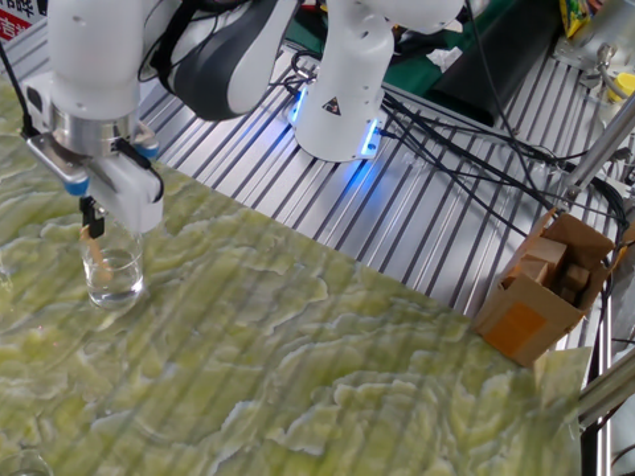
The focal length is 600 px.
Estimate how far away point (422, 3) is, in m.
0.827
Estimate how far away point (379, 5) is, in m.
0.878
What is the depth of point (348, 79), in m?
0.993
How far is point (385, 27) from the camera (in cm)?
97.1
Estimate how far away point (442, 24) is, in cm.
85.3
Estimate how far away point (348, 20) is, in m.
0.937
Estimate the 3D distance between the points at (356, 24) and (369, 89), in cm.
11.4
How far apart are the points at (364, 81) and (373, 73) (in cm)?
1.9
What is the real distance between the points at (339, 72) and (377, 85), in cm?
7.5
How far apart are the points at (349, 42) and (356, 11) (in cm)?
4.8
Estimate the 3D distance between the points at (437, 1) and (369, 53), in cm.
15.1
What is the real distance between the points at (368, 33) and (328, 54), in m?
0.076
